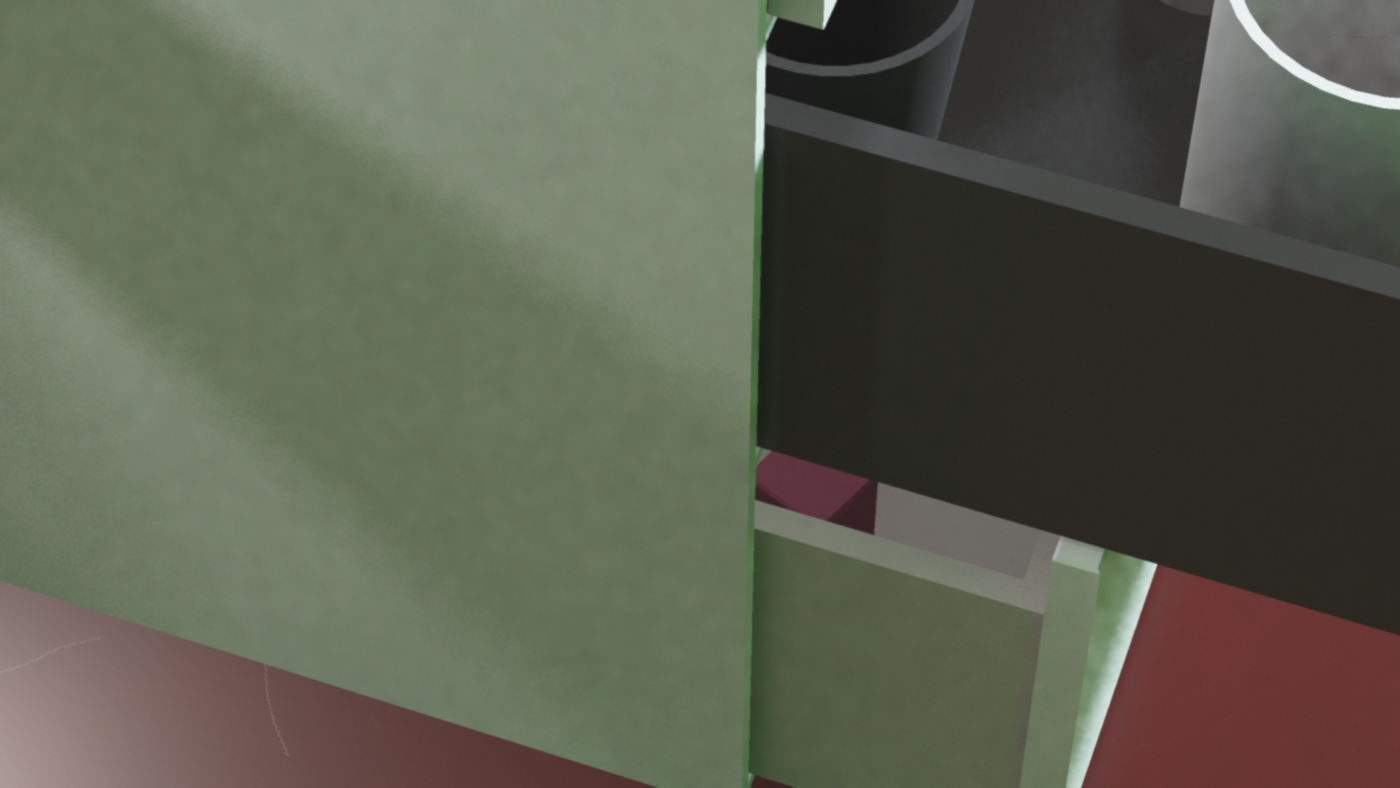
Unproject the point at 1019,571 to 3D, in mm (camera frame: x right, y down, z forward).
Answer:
(91, 50, 1075)

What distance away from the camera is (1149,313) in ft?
2.685

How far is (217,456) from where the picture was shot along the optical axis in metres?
0.985

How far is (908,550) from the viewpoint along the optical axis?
93.8cm

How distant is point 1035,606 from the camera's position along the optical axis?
0.928m

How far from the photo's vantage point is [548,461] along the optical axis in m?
0.931

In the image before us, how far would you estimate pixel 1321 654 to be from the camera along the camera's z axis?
1.069 meters

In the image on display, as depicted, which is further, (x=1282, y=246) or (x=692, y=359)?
(x=692, y=359)

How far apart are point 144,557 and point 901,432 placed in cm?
25.6

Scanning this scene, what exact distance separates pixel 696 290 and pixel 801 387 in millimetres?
47

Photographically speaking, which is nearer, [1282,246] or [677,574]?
[1282,246]

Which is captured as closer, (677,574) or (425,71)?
(425,71)

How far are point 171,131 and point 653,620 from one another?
190mm

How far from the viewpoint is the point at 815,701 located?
3.273 feet

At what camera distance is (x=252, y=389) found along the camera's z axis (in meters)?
0.952

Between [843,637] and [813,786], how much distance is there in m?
0.081

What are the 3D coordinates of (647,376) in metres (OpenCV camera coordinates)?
(-0.012, -0.004, 0.886)

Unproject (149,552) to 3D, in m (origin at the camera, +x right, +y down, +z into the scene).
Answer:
(-0.151, 0.043, 1.039)

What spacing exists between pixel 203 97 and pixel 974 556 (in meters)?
0.311

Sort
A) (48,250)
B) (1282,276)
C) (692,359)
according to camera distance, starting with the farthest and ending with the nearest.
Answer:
(48,250)
(692,359)
(1282,276)

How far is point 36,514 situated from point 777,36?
0.853 feet

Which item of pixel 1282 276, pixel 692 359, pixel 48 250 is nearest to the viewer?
pixel 1282 276

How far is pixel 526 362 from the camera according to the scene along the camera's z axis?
0.899 metres
